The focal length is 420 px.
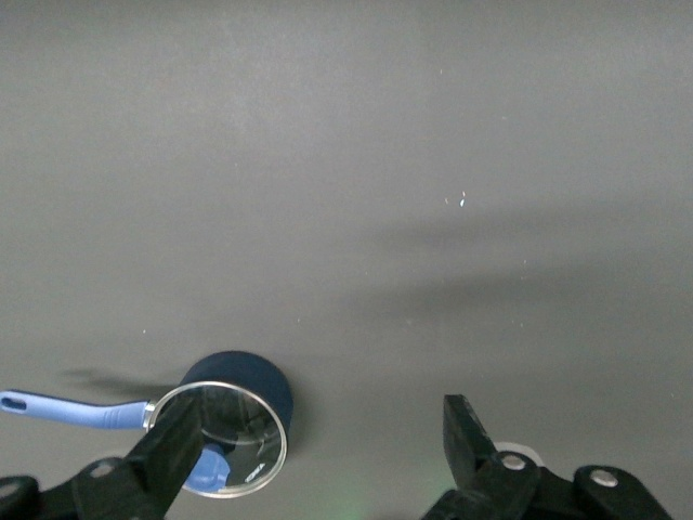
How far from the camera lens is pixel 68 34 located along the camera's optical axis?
0.46m

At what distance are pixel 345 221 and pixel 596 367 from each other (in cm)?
39.2

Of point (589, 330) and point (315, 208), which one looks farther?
point (589, 330)

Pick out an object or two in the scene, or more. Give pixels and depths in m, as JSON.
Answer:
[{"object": "blue handle", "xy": [66, 408], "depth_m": 0.494}, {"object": "dark-blue pot", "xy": [240, 381], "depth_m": 0.513}]

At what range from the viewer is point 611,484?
0.09 metres

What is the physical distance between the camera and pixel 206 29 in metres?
0.45

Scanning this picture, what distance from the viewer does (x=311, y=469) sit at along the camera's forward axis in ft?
2.06

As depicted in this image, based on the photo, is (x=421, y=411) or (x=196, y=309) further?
(x=421, y=411)

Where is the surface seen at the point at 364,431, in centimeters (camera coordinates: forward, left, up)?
(60.3, -2.1, -24.1)

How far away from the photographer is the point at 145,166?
0.50 m

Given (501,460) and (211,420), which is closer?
(501,460)

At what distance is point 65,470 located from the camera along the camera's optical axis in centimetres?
63.8

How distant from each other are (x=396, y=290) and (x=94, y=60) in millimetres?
438

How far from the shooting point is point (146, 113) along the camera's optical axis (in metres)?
0.48

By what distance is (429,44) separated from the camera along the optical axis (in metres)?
0.45

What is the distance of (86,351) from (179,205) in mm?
256

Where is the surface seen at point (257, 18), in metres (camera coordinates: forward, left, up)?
(0.447, 0.100, 0.264)

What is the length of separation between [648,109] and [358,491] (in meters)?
0.63
